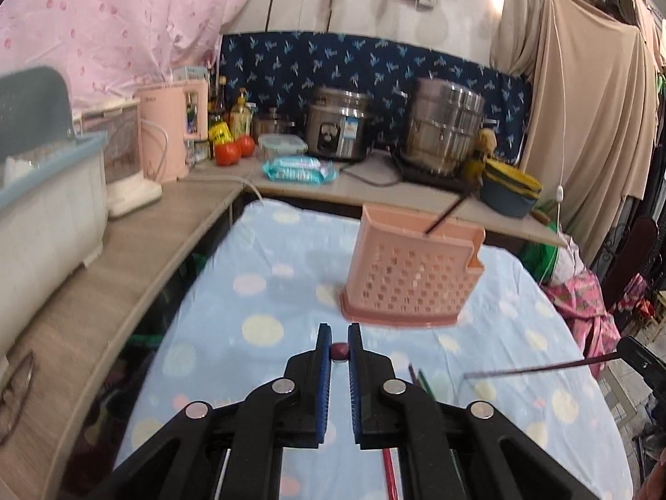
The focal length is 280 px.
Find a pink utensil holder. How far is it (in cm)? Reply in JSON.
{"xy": [414, 272], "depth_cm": 33.9}
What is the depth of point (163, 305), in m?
0.340
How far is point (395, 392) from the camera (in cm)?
7.1
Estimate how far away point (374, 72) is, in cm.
100.4
